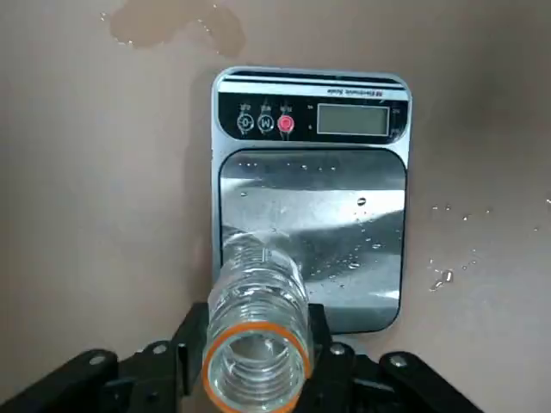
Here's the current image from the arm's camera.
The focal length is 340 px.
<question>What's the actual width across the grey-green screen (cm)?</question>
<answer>2.1 centimetres</answer>
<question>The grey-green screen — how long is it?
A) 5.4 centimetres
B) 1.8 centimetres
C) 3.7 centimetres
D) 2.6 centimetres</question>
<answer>A</answer>
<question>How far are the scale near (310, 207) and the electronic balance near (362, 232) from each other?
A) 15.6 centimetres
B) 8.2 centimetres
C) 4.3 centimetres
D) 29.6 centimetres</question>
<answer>C</answer>
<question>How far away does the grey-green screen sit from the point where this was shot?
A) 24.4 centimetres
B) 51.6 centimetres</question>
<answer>A</answer>
